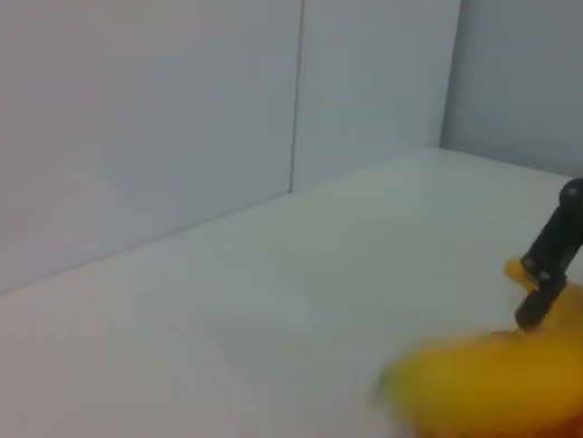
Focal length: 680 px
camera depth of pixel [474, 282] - 569 millimeters.
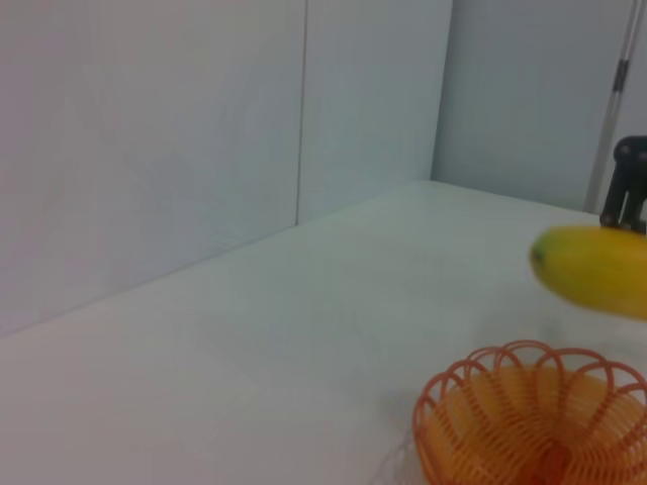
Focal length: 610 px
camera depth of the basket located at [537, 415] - 377 millimeters.
